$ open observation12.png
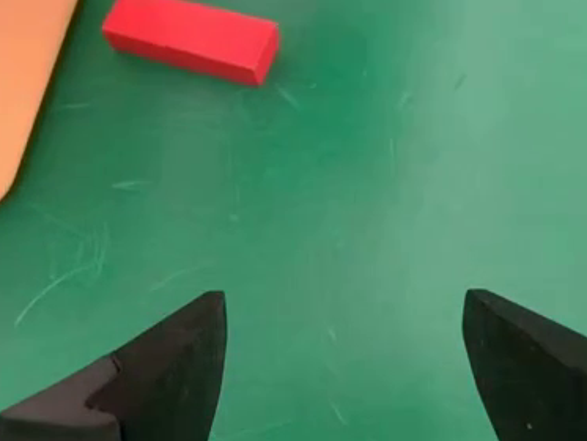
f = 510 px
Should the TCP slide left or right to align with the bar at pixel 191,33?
left
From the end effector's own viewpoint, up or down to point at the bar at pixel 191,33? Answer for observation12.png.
up
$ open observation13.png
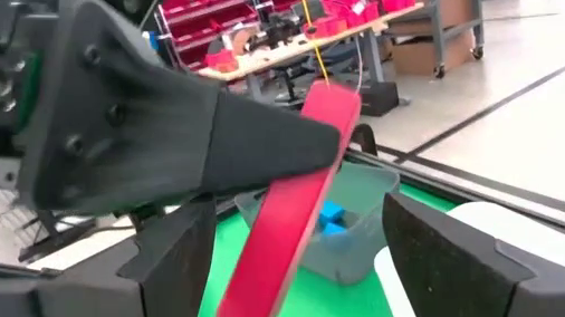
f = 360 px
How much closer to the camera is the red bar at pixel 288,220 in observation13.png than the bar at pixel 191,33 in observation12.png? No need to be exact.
11 cm
